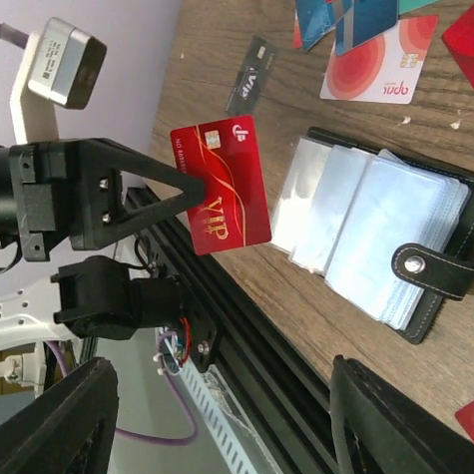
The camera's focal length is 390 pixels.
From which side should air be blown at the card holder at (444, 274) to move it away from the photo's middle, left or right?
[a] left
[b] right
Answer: [a]
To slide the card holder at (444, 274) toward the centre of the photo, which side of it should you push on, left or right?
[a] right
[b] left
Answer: [a]
